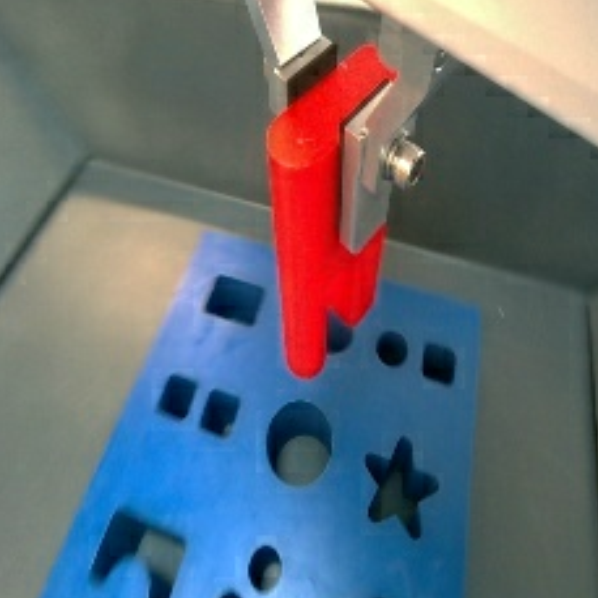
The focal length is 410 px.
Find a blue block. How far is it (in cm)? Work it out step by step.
Position in the image: (210, 494)
Edges: (119, 425), (471, 446)
Size in the image = sqrt((471 - 119)^2 + (446 - 425)^2) = 353 px
Physical size ≈ 23.0 cm
Depth = focal length * physical size / size in the image = 410 * 23.0 / 353 = 26.7 cm
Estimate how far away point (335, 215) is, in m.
0.136
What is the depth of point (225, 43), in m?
0.337
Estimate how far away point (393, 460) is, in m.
0.271
